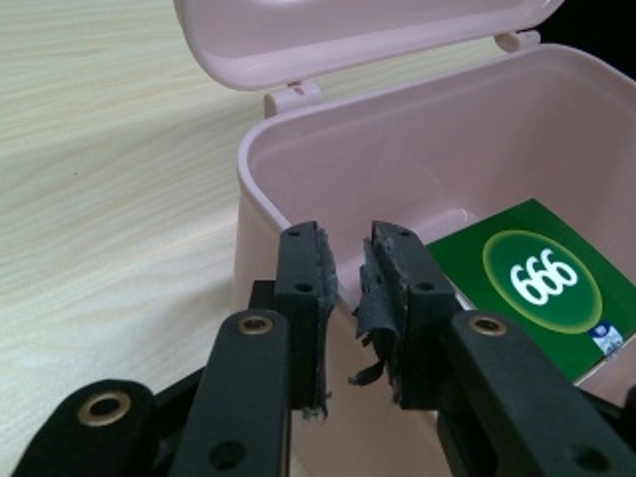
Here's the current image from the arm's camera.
Q1. Need depth of the green pack at x=545, y=285 from the camera. Use meters. No need to be exact. Tell me briefly.
A1. 0.19 meters or so.

Q2. what depth is the spot at x=458, y=350 at
Use meters. No need to be exact. Tell me briefly.
A2. Looks like 0.07 meters.

Q3. Camera distance of the spot at x=6, y=450 (meters)? No need to be exact. Tell me briefly.
A3. Somewhere near 0.18 meters.

Q4. Work out how far the spot at x=370, y=32 is from the camera's viewpoint. Use meters. No need to be exact. Answer in a sentence.
A4. It's 0.18 meters away.

Q5. What's the camera's distance to the spot at x=613, y=72 (meters)? No need to be exact. Tell me briefly.
A5. 0.23 meters or so.

